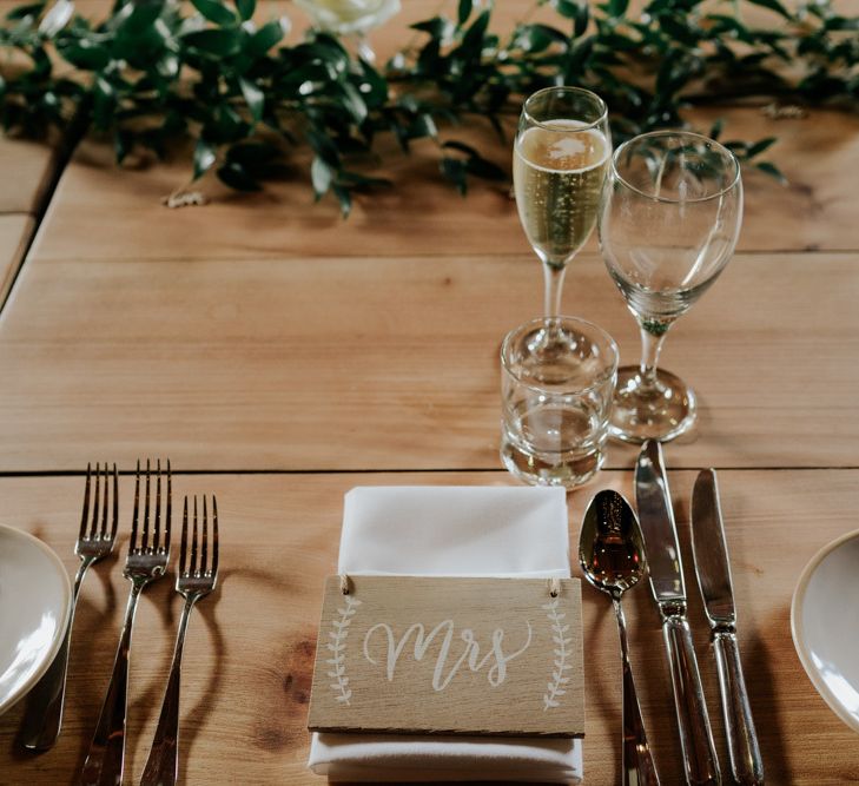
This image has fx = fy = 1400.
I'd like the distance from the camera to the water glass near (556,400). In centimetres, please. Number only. 81.4
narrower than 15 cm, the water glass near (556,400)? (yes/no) Yes
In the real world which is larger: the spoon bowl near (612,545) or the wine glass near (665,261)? wine glass
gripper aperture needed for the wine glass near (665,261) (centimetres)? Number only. 6.7
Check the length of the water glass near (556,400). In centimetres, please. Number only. 9.6
